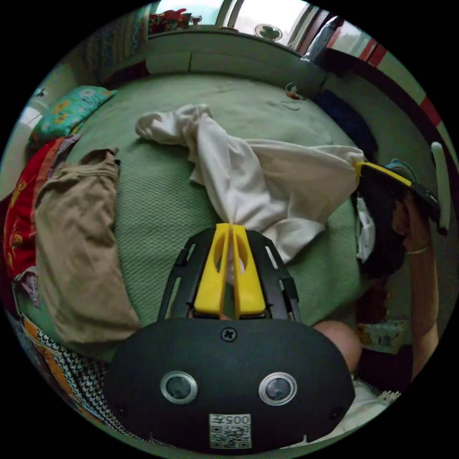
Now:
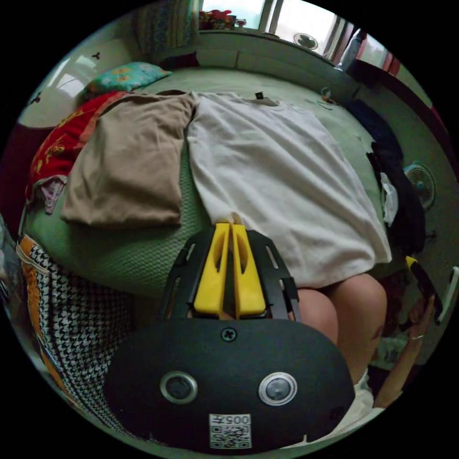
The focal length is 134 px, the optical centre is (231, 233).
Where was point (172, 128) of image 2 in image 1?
[98, 237]
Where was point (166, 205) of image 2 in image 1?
[130, 329]
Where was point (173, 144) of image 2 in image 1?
[107, 262]
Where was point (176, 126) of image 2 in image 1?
[101, 232]
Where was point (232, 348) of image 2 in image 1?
on the gripper
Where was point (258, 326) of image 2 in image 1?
on the gripper
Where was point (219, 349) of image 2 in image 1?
on the gripper
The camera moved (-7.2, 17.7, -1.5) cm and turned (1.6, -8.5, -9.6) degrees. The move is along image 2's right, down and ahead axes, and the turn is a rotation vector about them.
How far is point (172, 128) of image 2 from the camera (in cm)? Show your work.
Match in image 1: (98, 237)
Lens distortion: too large to triangulate
Depth by eye ≈ 19.7 cm
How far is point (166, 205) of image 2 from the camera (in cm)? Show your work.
Match in image 1: (130, 329)
Lens distortion: too large to triangulate
Depth by eye ≈ 18.4 cm
